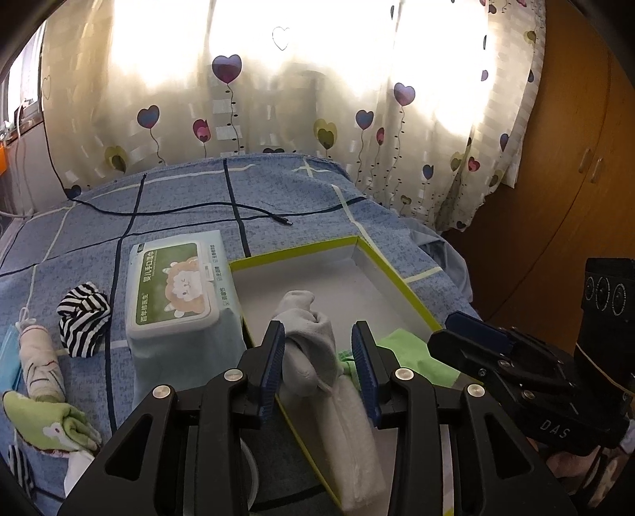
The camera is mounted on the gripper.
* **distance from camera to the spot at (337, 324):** 22.5 cm
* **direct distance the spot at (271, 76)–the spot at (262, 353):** 47.2 cm
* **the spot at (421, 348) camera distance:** 18.4 cm
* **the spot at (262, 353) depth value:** 9.2 cm
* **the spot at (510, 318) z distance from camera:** 71.4 cm
